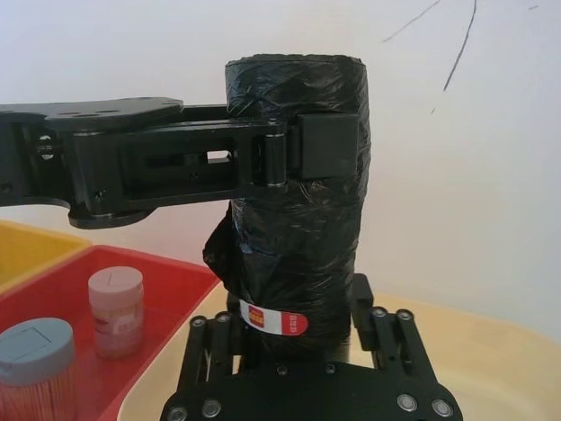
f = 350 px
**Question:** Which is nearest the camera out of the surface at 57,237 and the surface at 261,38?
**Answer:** The surface at 261,38.

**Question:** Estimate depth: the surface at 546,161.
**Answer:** Approx. 33.7 cm.

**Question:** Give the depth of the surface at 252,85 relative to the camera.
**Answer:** Approx. 10.4 cm.

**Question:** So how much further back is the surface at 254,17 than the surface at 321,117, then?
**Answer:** Approx. 26.9 cm.

